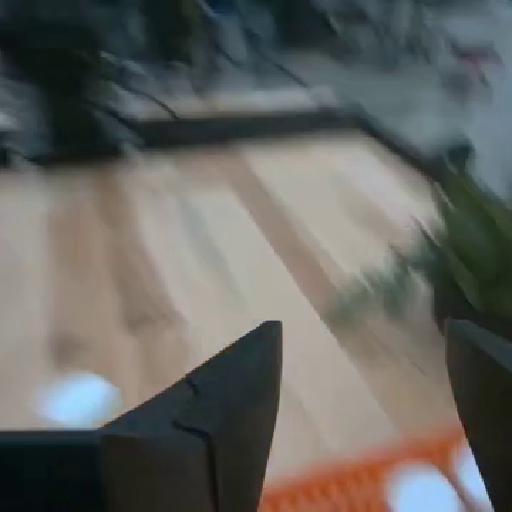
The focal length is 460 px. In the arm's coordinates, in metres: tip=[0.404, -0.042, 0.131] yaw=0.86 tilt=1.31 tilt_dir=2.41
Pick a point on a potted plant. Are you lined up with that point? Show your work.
Potted plant: pixel (488, 260)
Where the gripper would land if lowered vertically: below the picture
Gap right in the picture ~ 0.092 m
Gap up in the picture ~ 0.136 m
Picture right, in the arm's axes = (cos(yaw), sin(yaw)) = (cos(0.86), sin(0.86)) = (0.652, 0.758)
Picture up, in the arm's axes = (-sin(yaw), cos(yaw)) = (-0.758, 0.652)
Move = gap right * picture right + gap up * picture up = 0.092 * (0.652, 0.758) + 0.136 * (-0.758, 0.652) = (-0.043, 0.158) m
New position = tip + move = (0.404, -0.042) + (-0.043, 0.158) = (0.361, 0.116) m
Distance to move = sqrt((-0.043)**2 + 0.158**2) = 0.164 m
Lined up (within 0.02 m)? 0.164 >= 0.02, so no
